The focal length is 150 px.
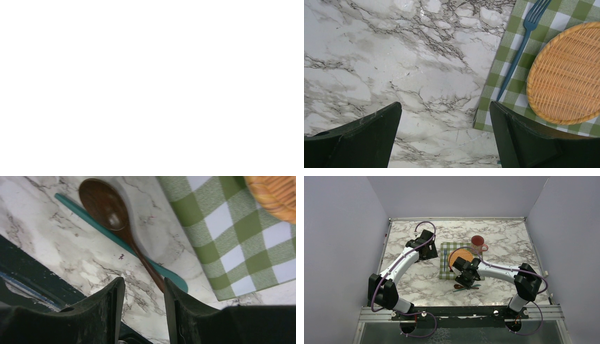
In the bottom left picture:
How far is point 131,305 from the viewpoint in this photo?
0.786 feet

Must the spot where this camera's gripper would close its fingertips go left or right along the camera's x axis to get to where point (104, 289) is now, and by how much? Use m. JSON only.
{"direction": "left", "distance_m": 0.026}

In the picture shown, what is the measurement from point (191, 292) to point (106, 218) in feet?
0.502

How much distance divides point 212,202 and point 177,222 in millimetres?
37

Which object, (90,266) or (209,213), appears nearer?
(209,213)

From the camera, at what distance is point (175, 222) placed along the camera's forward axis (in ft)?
0.492

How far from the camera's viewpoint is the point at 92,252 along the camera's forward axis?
176 mm

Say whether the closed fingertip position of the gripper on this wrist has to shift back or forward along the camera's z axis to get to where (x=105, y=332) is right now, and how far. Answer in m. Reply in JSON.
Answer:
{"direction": "back", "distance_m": 0.062}

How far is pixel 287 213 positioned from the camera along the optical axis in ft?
0.379

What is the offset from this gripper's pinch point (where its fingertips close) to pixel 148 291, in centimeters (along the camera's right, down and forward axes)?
(0.5, 2.4, 6.7)

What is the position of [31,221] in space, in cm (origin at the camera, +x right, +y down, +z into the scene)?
(-12.0, -4.0, 15.2)

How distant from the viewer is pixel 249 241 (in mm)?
153

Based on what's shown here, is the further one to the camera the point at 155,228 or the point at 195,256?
the point at 195,256

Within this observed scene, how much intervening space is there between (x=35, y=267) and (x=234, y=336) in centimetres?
22.9

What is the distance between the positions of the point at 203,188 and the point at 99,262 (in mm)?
135

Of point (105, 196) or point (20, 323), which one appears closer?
point (20, 323)

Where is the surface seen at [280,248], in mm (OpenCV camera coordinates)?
(140, -13, 159)

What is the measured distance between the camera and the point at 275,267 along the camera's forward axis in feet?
0.555

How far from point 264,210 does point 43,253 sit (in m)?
0.237

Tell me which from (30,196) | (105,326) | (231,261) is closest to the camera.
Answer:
(105,326)

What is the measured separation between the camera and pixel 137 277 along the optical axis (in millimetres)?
199

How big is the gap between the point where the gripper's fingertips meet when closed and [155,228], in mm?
53

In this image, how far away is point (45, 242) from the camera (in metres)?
0.167

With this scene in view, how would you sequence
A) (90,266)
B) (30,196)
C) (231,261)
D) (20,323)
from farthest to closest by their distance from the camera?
(90,266) → (231,261) → (30,196) → (20,323)

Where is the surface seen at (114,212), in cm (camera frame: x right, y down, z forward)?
(-3.0, -4.1, 12.9)

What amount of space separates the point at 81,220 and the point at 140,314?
0.176m

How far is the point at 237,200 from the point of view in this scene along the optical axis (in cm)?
12.8
